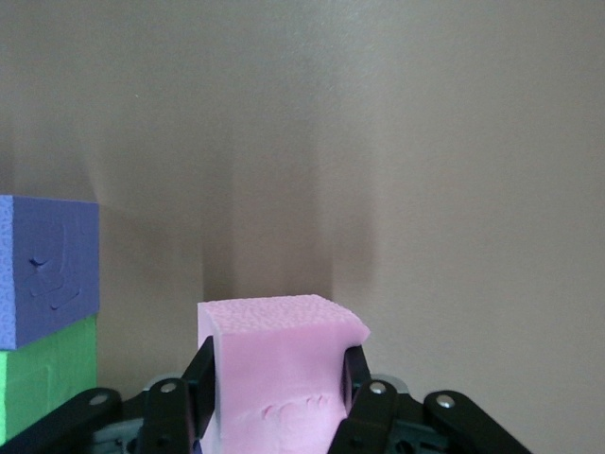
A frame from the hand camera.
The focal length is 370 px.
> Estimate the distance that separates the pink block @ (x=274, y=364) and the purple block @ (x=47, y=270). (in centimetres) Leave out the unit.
11.0
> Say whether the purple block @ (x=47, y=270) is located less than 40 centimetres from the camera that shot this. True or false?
True
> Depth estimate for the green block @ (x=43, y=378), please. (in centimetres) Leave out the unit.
16.0
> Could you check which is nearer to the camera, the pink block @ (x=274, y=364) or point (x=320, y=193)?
pink block @ (x=274, y=364)
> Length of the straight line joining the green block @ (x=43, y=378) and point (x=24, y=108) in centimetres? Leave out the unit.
14.1
